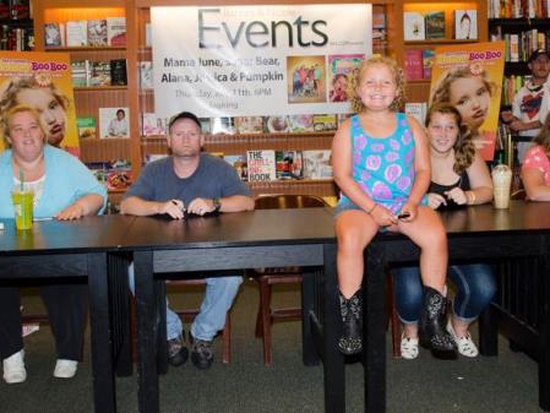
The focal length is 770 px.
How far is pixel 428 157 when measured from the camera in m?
2.88

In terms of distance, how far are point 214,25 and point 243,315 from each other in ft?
7.85

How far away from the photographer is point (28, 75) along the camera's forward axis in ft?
17.3

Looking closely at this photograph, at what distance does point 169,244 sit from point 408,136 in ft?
3.15

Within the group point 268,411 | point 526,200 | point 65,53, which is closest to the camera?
point 268,411

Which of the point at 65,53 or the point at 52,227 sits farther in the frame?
the point at 65,53

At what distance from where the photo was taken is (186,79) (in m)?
5.77

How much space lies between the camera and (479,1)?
6054 millimetres

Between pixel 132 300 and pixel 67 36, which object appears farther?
pixel 67 36

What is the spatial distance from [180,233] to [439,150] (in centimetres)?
129

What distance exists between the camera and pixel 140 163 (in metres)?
5.90

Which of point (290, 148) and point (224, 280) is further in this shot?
point (290, 148)

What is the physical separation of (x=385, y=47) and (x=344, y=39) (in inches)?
15.3

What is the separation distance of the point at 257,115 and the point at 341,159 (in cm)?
315

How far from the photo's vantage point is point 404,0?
5877 millimetres

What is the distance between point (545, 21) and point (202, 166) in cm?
433

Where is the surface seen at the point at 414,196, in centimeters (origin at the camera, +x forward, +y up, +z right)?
(279, 4, 50)

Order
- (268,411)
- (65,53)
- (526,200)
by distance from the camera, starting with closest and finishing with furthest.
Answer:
(268,411)
(526,200)
(65,53)

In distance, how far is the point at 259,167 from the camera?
599 cm

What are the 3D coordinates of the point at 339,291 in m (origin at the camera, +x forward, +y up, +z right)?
(2.68, -0.29, 0.22)

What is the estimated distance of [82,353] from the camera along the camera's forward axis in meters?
3.42

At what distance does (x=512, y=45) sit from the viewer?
6.69 m

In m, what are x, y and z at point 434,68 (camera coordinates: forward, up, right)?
(5.76, 1.03, 1.19)
